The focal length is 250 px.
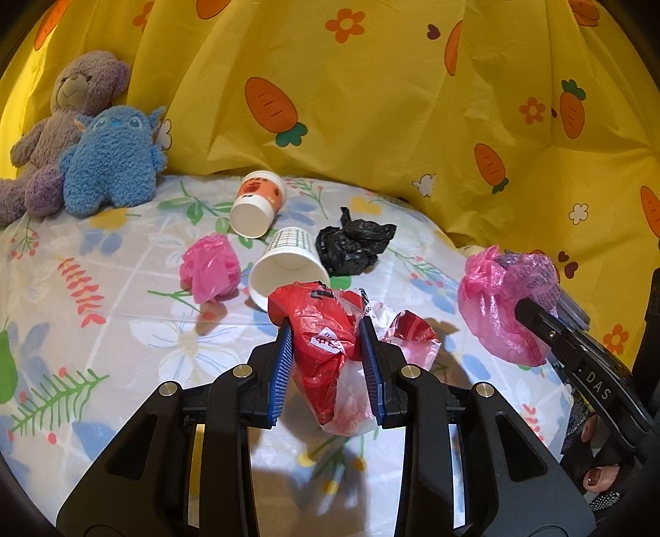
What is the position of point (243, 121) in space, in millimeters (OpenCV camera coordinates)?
(-157, -268, 402)

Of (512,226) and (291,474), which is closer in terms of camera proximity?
(291,474)

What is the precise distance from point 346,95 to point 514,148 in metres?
0.49

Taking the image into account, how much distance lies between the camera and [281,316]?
120 mm

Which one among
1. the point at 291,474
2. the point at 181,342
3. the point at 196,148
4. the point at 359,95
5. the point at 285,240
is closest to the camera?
the point at 291,474

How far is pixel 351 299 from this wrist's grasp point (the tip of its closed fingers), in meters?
0.02

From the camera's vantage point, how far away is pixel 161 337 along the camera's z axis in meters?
0.17

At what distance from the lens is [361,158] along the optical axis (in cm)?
46.9

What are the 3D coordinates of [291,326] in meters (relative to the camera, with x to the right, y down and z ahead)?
(-0.016, 0.028, 0.109)

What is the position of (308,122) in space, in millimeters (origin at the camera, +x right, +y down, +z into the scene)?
(-36, -280, 447)

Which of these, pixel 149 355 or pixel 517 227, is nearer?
pixel 149 355

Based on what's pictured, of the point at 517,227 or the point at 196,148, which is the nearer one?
the point at 196,148

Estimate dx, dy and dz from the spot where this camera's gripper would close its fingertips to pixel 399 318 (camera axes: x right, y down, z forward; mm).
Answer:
(42, -3, 7)

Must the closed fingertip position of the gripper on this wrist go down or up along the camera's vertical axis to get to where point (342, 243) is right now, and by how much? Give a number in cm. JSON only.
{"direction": "up", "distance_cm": 5.8}

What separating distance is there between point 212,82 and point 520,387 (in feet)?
1.97

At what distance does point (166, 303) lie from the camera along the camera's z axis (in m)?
0.20

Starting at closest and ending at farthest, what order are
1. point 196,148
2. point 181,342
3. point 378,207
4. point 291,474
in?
point 291,474 < point 181,342 < point 196,148 < point 378,207

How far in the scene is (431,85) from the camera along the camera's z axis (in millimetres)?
332

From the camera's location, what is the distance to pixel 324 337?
0.11 m

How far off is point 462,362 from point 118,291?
1.216ft

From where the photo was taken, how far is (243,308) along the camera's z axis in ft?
0.73

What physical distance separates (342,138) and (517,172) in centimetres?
52.7

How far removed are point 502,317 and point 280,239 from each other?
0.654ft

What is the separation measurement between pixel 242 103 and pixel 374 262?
1.210 ft

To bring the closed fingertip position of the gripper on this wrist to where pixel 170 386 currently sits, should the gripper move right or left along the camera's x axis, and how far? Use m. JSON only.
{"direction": "left", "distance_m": 0.051}

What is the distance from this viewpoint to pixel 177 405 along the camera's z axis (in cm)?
5.7

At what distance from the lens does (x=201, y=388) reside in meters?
0.07
